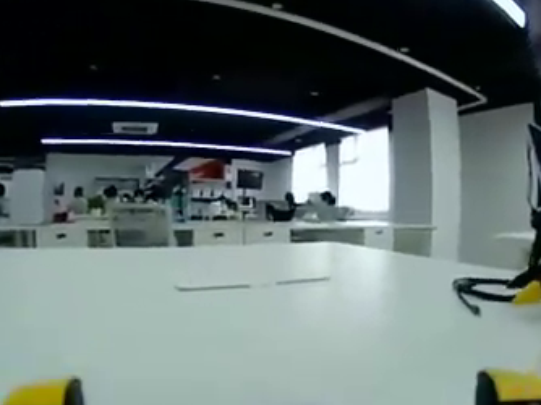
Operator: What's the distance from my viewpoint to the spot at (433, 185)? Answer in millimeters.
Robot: 4155mm
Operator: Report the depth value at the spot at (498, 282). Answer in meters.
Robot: 0.555m
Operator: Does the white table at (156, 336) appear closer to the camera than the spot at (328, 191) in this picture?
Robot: Yep
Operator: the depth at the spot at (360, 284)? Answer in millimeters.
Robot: 622mm
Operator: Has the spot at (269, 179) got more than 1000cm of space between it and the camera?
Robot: Nope
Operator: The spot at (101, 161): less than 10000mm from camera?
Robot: Yep
